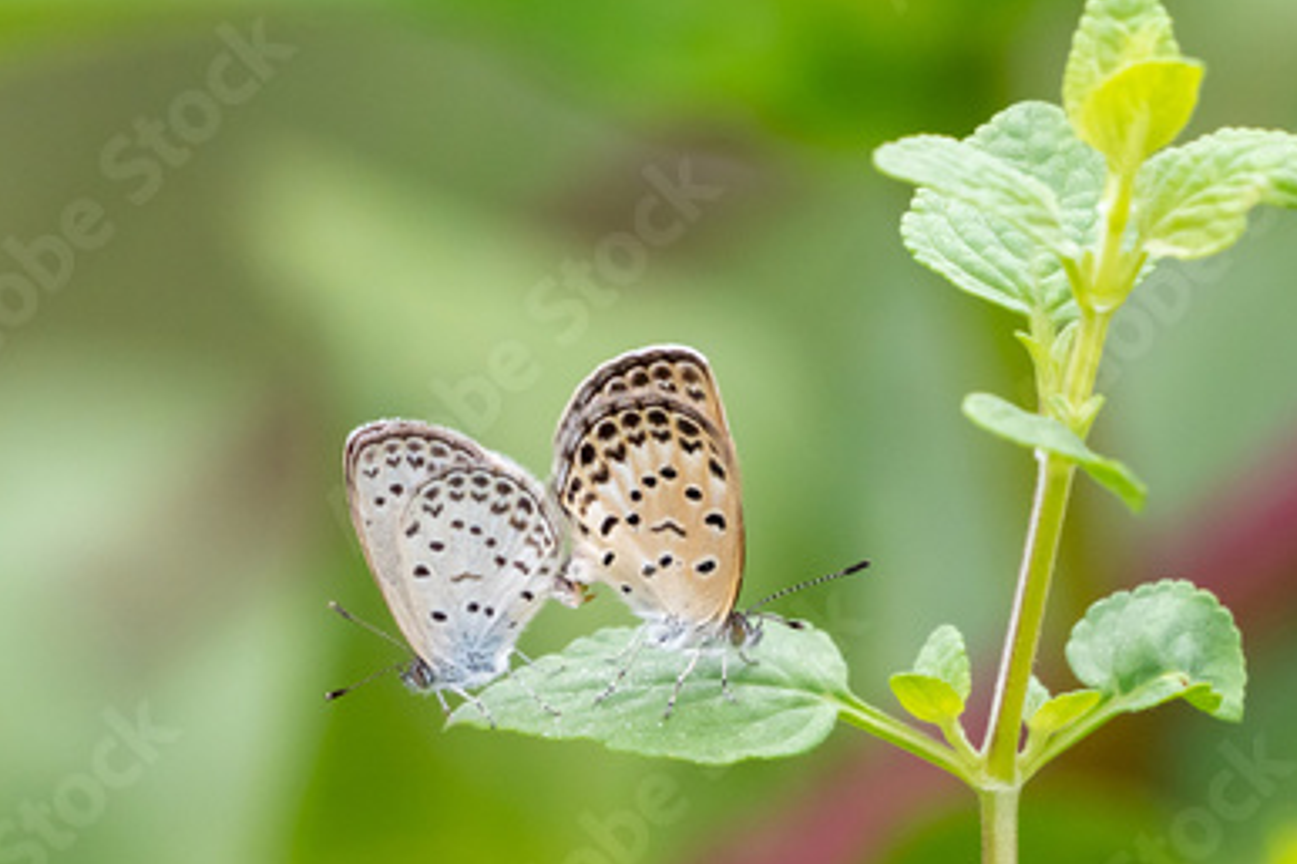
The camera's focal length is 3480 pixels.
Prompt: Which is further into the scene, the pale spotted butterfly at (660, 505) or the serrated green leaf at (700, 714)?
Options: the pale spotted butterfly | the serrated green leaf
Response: the pale spotted butterfly

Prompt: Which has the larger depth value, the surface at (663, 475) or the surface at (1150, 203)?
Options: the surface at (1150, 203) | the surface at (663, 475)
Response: the surface at (663, 475)

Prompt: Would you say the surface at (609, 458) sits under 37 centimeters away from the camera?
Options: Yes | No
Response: Yes

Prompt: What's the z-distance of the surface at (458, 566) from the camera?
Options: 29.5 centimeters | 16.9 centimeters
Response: 16.9 centimeters

